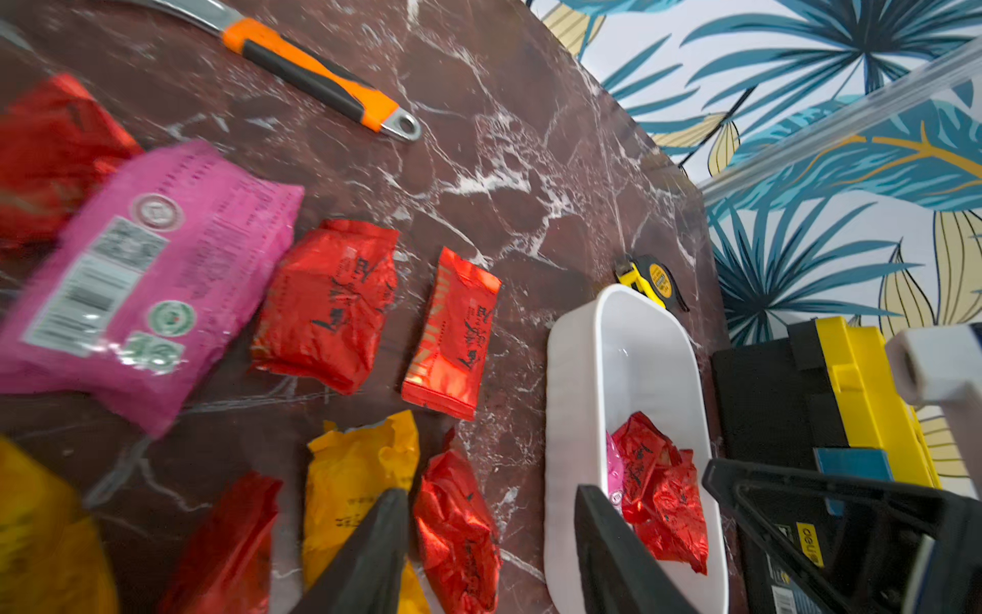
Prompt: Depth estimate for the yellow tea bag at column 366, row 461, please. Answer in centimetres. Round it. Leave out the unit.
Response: 16

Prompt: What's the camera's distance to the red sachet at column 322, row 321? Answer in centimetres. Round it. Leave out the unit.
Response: 16

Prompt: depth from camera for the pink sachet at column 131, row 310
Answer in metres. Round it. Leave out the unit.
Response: 0.13

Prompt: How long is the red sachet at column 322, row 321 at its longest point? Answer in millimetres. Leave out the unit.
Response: 83

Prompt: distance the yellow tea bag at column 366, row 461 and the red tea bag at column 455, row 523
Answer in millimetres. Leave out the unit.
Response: 54

